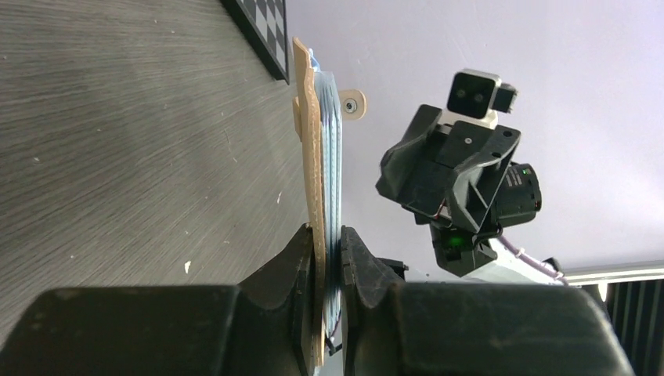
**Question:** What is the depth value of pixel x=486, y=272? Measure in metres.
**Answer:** Looks like 0.453 m.

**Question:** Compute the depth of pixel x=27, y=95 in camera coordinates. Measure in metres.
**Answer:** The camera is 0.169 m from pixel x=27, y=95.

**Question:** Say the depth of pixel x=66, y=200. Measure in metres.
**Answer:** It's roughly 0.180 m from the lens.

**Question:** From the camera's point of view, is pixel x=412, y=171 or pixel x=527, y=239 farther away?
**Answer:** Pixel x=527, y=239, by depth.

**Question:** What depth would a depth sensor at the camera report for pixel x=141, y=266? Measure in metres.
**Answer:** That's 0.224 m.

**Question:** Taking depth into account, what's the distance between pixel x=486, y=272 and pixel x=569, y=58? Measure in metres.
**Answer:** roughly 0.487 m

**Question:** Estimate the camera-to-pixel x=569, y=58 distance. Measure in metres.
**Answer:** 0.650 m.

